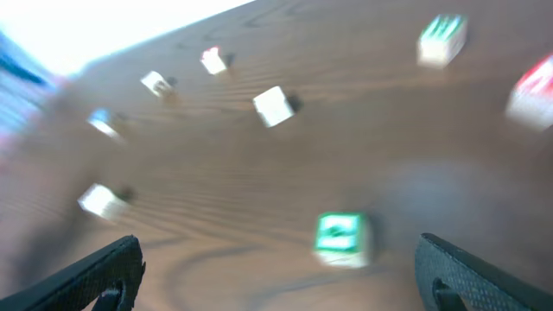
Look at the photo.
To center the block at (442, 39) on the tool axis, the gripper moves 0.16m right and 0.06m up.
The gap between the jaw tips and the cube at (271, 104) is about 0.24m.
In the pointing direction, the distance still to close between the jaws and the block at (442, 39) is 0.22m.
